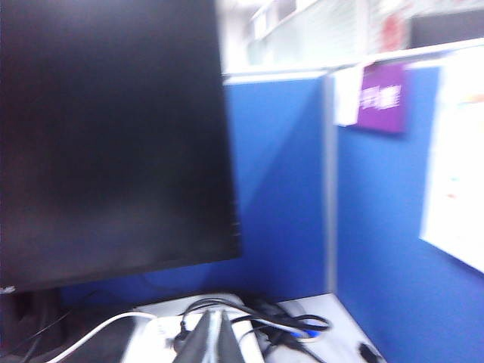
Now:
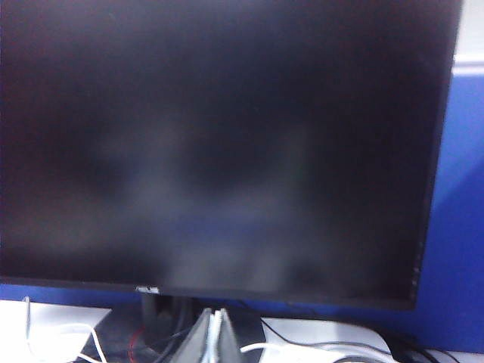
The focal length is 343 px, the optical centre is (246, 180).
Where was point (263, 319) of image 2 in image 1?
[136, 307]
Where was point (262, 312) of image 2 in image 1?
[133, 302]
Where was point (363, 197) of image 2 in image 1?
[188, 172]
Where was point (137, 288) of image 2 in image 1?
out of view
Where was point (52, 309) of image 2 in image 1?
out of view
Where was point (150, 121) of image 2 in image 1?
out of view
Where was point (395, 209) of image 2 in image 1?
[213, 178]
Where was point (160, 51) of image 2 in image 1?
out of view
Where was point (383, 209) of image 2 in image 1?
[204, 179]
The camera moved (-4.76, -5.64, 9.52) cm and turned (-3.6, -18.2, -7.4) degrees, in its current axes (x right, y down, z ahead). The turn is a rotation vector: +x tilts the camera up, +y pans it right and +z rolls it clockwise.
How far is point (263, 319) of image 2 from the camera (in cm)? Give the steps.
Match in image 1: (136, 307)
Lens distortion: small
With the camera's turn undone = (136, 307) rotated by (3.6, 18.2, 7.4) degrees = (236, 270)
Shift in y = 270 - 319 = -49 px
Pixels from centre = 270 - 180 = 90 px
Depth = (focal length · move down - pixels from centre · move ahead) / shift = (343 · (-5.64) - 90 · 9.52) / (-49) = (-1934.52 - 856.8) / (-49) = -2791.32 / (-49) = 57.0 cm
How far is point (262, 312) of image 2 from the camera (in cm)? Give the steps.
Match in image 1: (133, 302)
Lens distortion: small
With the camera's turn undone = (133, 302) rotated by (3.6, 18.2, 7.4) degrees = (234, 265)
Shift in y = 265 - 312 = -47 px
Pixels from centre = 265 - 180 = 85 px
Depth = (focal length · move down - pixels from centre · move ahead) / shift = (343 · (-5.64) - 85 · 9.52) / (-47) = (-1934.52 - 809.2) / (-47) = -2743.72 / (-47) = 58.4 cm
